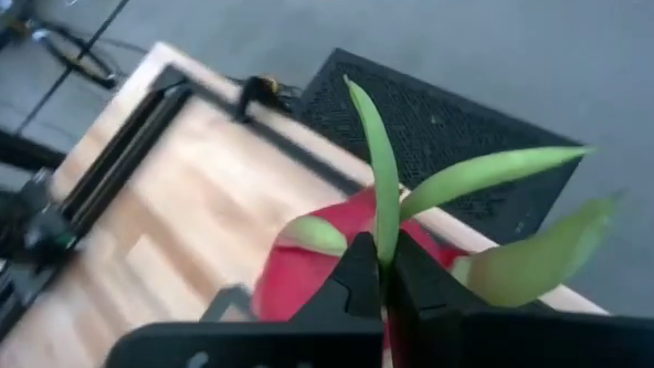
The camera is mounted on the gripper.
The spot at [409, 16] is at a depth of 1.58 m.
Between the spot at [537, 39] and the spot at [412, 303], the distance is 1.59 m.
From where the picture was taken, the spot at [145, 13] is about 2.36 m away.
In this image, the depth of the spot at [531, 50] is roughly 1.31 m.
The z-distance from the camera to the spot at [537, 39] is 1.32 m.
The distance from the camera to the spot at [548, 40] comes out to 1.30 m.
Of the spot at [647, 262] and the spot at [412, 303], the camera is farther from the spot at [647, 262].
